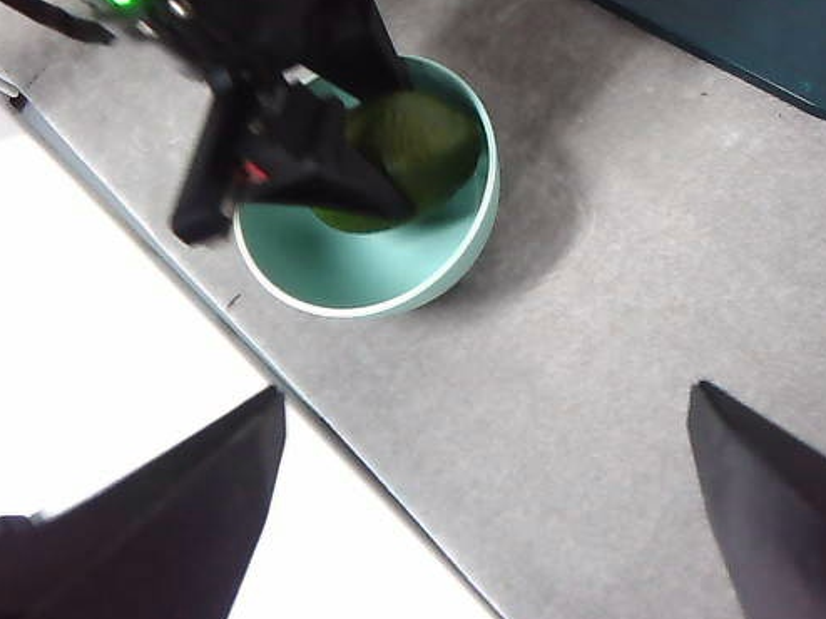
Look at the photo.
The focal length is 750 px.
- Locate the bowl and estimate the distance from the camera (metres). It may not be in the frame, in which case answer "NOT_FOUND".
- 423,256, 0.354 metres
